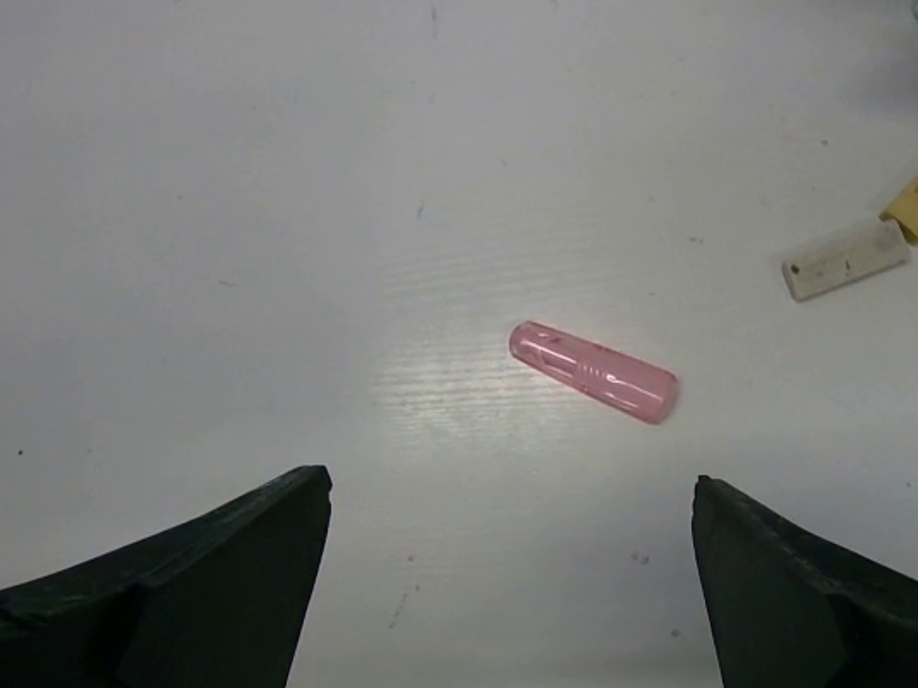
(1) For a two-finger grasp, how wide is the pink capsule at 615,380, in millimeters? Answer in JSON.
Solution: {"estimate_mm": 24}
(2) Let me know the length of the pink capsule at 615,380. Report lengths in millimeters. Answer in JSON.
Solution: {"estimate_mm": 86}
